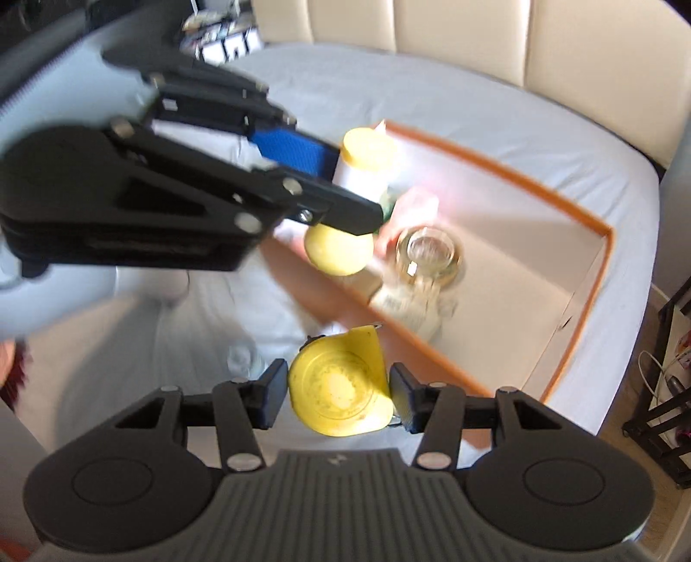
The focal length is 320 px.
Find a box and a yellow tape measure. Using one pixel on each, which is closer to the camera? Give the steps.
Box: pixel (575, 208), depth ≈ 24.8 cm
Yellow tape measure: pixel (341, 389), depth ≈ 12.3 cm
Comparison: 12.3 < 24.8
Closer: yellow tape measure
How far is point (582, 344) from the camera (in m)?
0.296
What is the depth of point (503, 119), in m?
0.597
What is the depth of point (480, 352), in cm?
31.2
